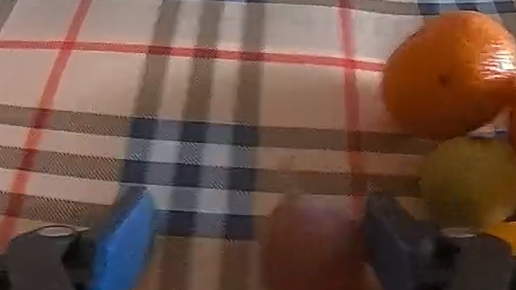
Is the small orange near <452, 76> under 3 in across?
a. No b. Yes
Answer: b. Yes
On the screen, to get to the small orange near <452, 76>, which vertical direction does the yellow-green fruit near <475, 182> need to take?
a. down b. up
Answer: b. up
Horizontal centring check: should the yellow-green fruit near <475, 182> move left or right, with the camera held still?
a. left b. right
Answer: a. left
